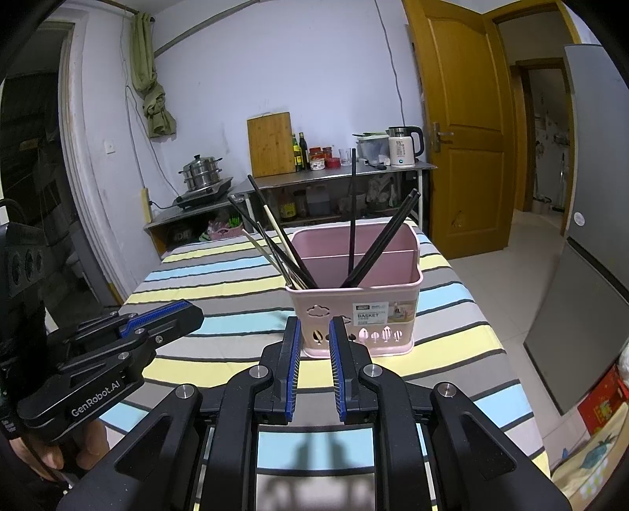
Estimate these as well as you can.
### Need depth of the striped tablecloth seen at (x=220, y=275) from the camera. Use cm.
It's about 53.9 cm away.

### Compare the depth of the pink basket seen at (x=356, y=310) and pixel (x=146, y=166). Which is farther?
Pixel (x=146, y=166), I'd say.

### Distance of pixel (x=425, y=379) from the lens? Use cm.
It's about 23.9 cm away.

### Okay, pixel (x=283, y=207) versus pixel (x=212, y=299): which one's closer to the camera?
Pixel (x=212, y=299), it seems.

